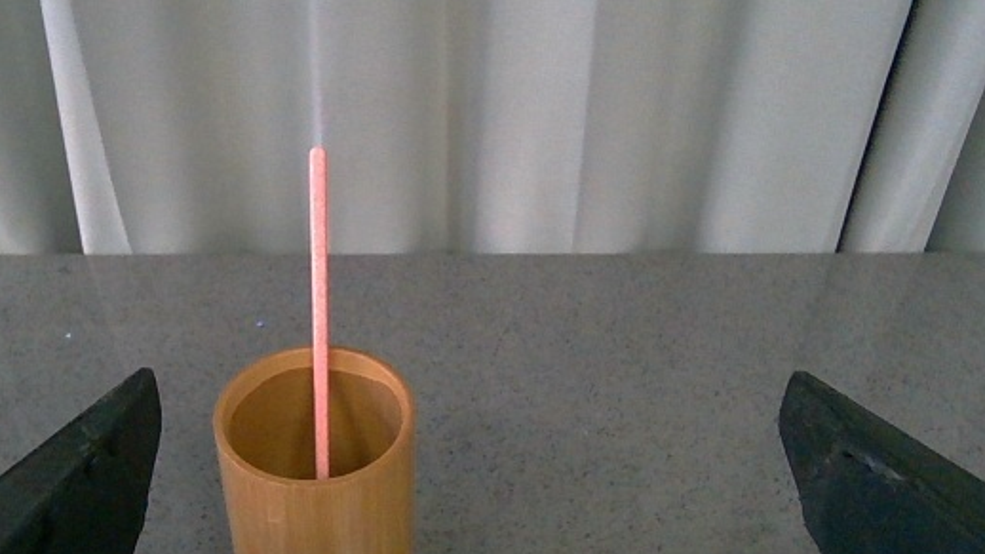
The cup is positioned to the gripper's left.
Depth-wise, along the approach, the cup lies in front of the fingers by 11.5 cm.
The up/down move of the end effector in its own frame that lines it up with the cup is 18.8 cm down.
